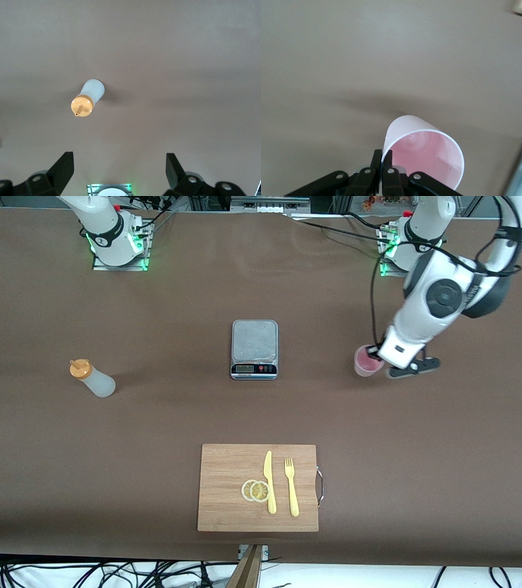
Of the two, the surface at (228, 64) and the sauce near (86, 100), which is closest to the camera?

the sauce near (86, 100)

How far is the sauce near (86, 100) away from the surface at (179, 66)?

around 31.7 cm

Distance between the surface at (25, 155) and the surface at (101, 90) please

around 43.6 cm

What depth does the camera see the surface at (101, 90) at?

around 50.7 cm

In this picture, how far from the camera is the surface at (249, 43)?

around 49.4 cm

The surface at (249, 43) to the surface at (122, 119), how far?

around 48.1 cm

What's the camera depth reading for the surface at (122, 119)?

around 57.9 cm

